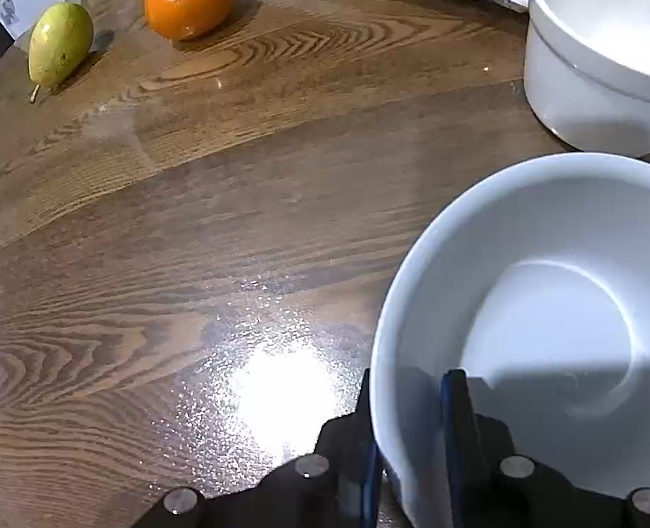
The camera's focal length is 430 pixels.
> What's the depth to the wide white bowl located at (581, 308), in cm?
Around 12.1 cm.
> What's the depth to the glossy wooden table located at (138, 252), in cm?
Around 19.2 cm.
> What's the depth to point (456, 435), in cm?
Around 8.5 cm.
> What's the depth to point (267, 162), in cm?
Around 19.1 cm.
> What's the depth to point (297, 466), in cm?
Around 8.0 cm.
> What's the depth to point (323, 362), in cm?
Around 15.2 cm.
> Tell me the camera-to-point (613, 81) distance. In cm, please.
Around 10.7 cm.
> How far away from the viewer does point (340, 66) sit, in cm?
Around 20.5 cm.
